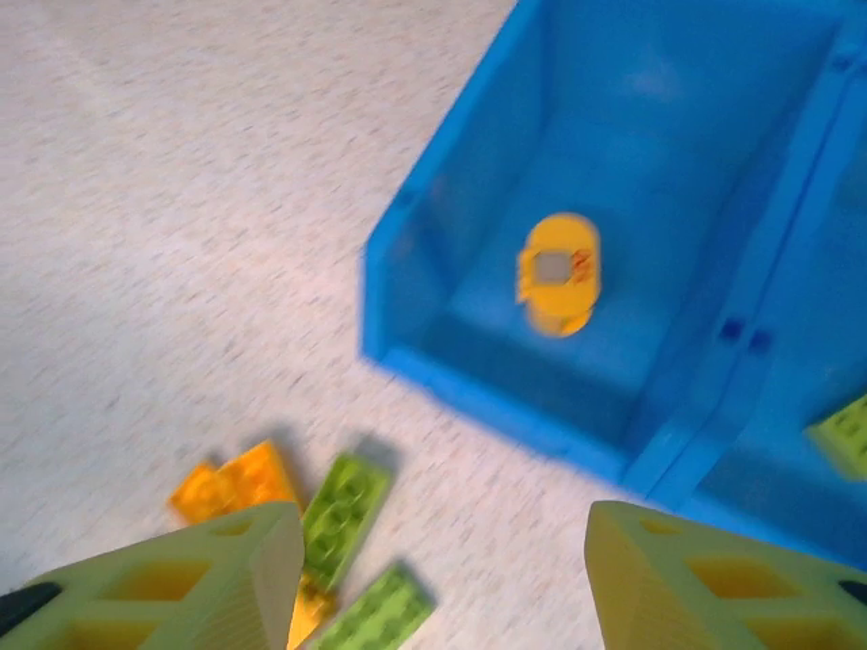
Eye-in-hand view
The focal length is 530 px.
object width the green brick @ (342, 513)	3.5 cm.
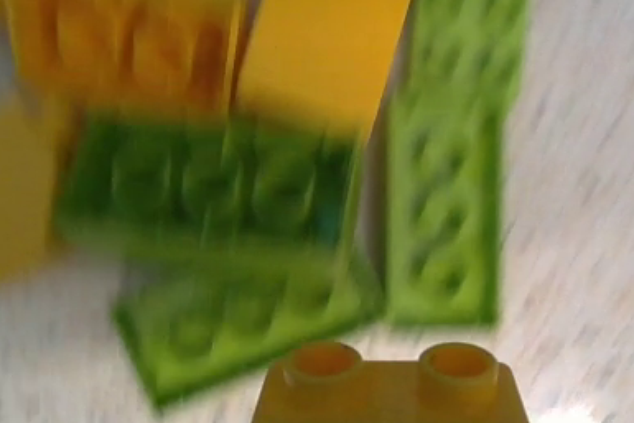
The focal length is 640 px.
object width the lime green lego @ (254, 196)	3.1 cm.
